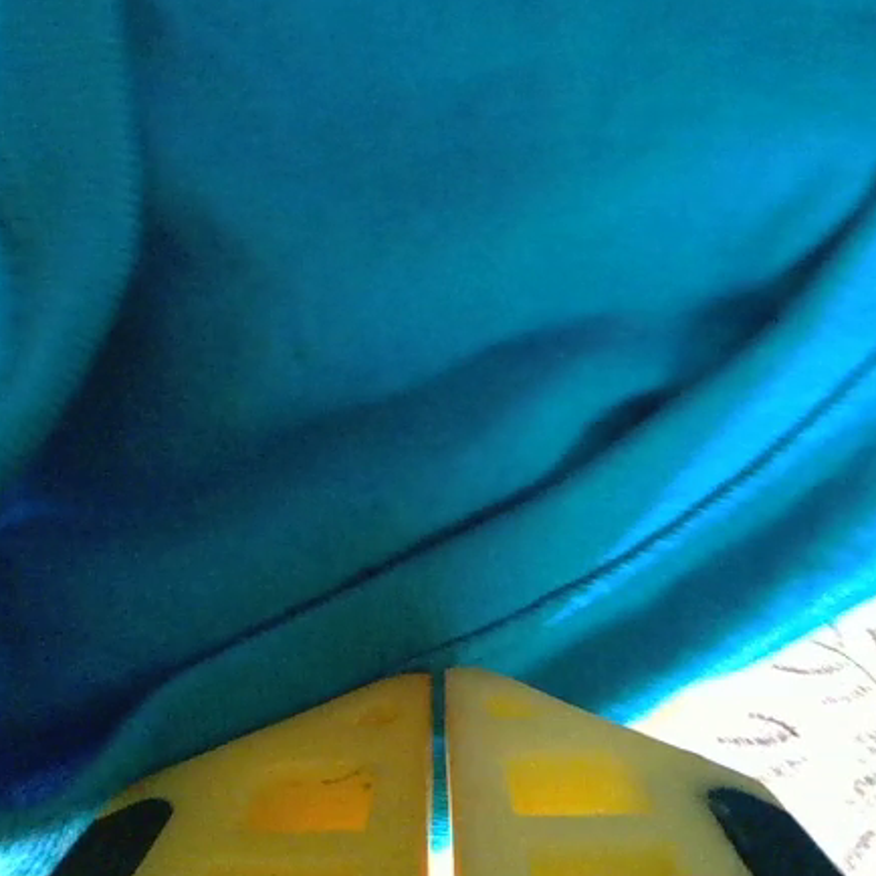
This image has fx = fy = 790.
1. what is distance of the point seen at x=477, y=281 to the camera
Answer in inches. Reply in plain English.
The depth is 3.4 inches.
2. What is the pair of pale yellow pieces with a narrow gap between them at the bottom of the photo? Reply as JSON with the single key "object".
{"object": "gripper fingers"}
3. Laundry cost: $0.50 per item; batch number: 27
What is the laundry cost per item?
$0.50 per item
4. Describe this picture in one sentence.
A close-up of rumpled blue-teal fabric with folds and seams, with a pale yellow two-fingered gripper at the bottom and part of a white surface with dark markings at the lower right.
